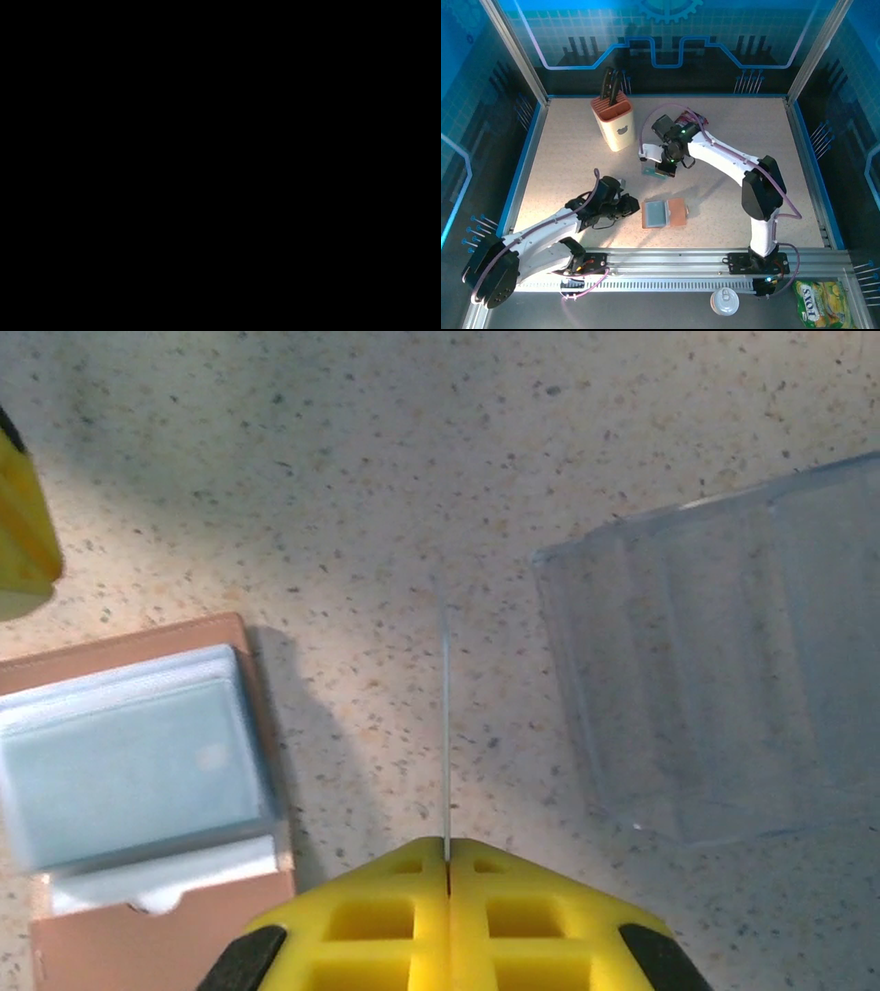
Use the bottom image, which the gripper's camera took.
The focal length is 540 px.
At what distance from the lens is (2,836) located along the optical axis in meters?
0.21

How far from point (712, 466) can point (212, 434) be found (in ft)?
0.63

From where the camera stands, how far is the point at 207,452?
0.21 metres

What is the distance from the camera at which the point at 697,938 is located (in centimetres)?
21.1

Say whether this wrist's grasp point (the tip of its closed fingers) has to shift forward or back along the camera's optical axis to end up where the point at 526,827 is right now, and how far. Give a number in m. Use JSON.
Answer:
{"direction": "forward", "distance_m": 0.117}

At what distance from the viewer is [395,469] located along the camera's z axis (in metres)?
0.20

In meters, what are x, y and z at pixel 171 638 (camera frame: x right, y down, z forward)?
(-0.103, -0.011, 0.203)

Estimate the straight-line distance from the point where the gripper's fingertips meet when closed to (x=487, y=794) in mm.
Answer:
119

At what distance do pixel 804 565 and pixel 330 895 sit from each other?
21.5cm

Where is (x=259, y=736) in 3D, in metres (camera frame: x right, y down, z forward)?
(-0.070, 0.027, 0.207)

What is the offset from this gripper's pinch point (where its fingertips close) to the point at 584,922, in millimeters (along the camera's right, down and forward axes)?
(15, -5, -30)

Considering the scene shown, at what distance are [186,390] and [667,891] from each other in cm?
27.1

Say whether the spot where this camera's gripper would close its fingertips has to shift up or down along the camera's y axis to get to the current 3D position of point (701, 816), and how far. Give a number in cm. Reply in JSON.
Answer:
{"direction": "down", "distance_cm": 2.4}

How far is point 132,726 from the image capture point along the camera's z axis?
0.644ft

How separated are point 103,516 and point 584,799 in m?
0.22

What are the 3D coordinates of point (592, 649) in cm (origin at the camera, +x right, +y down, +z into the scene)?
(5.8, -0.7, 20.7)

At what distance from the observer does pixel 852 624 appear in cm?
20.5

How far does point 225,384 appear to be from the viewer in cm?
20.5

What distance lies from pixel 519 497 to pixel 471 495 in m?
0.02

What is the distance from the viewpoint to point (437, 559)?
0.21 metres

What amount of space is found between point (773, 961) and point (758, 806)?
6.2 centimetres

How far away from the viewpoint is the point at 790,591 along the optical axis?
8.06 inches
